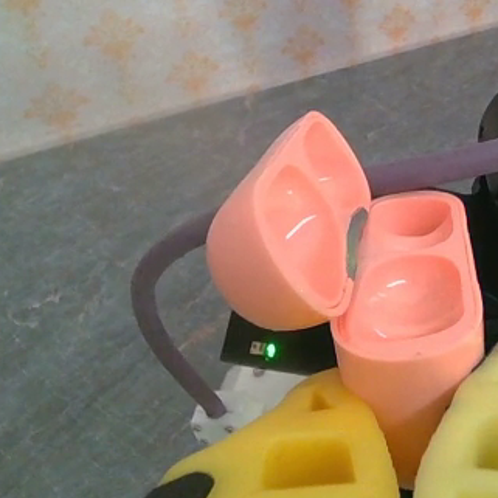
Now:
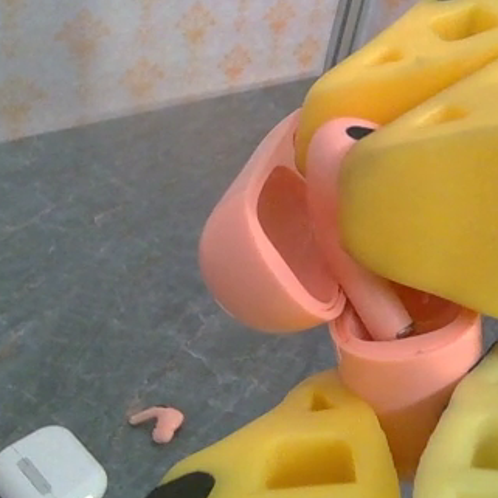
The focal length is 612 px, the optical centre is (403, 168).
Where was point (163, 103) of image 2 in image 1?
[415, 44]
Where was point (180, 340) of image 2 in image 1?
hidden
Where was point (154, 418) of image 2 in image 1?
hidden
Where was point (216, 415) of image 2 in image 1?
hidden
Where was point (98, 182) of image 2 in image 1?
[368, 108]
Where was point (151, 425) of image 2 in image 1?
hidden
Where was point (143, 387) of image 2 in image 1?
hidden
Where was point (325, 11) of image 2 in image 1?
out of view
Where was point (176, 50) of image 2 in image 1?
out of view
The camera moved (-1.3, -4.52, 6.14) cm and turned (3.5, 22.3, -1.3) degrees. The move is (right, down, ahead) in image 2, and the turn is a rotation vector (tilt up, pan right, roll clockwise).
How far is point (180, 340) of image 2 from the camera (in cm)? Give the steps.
Match in image 1: hidden, so can't triangulate
Depth ≈ 46.5 cm
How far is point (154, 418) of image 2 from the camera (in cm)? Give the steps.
Match in image 1: hidden, so can't triangulate
Depth ≈ 40.1 cm
